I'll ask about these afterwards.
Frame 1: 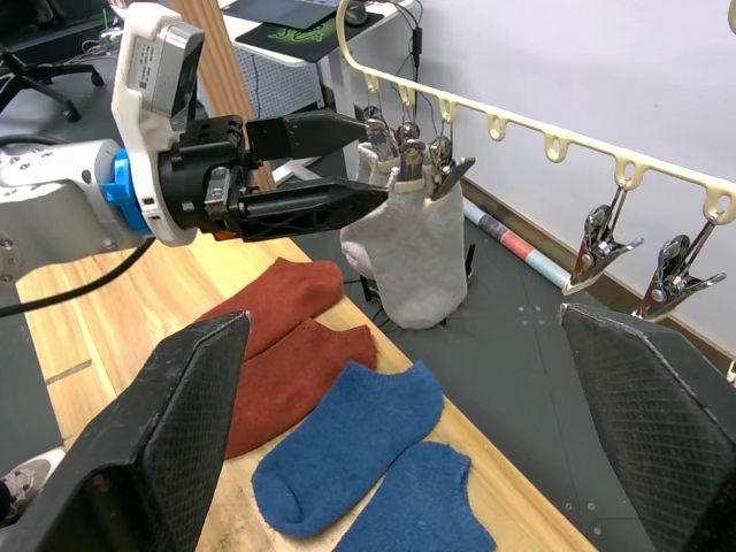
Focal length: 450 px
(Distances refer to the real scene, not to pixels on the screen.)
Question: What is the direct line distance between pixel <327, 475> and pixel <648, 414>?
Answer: 31.3 centimeters

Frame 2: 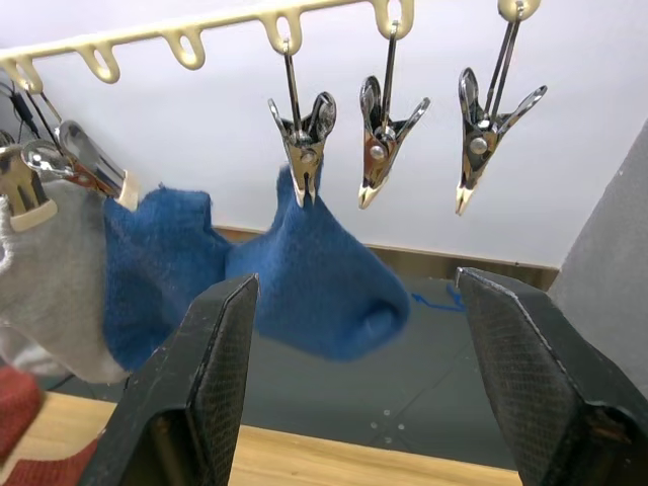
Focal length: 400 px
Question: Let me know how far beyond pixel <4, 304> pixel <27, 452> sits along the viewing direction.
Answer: 6.8 centimeters

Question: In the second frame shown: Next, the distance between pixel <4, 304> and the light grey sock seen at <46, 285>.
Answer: 2.1 centimeters

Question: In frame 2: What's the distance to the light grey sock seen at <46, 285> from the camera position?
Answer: 22.4 centimeters

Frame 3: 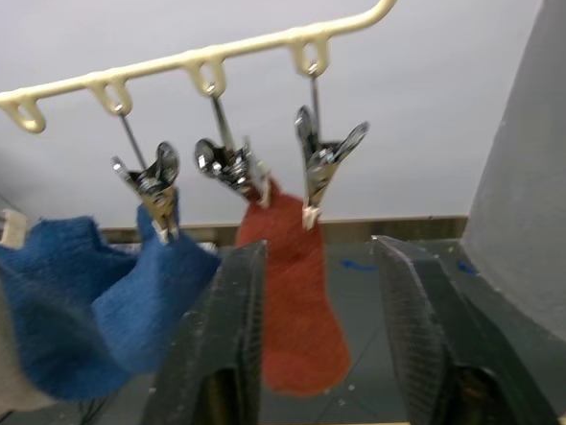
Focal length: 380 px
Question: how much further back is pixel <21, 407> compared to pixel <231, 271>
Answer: 18.7 centimeters

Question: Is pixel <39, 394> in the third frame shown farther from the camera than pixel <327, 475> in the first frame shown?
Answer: no

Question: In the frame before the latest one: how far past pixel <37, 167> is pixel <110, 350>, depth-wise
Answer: 8.7 centimeters

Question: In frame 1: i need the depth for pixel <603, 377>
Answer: 8.6 centimeters

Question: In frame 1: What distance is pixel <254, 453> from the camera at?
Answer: 37.4 centimeters

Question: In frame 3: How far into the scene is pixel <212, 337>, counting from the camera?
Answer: 6.5 centimeters

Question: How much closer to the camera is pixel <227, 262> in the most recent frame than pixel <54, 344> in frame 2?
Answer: 15.8 centimeters

